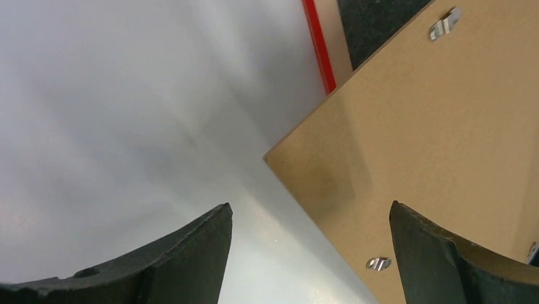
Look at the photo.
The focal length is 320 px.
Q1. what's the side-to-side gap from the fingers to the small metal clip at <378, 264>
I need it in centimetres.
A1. 4.1 centimetres right

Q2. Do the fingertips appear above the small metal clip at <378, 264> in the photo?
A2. yes

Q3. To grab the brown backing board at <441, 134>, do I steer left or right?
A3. right

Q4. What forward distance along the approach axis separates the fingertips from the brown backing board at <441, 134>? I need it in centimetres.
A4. about 5.7 centimetres

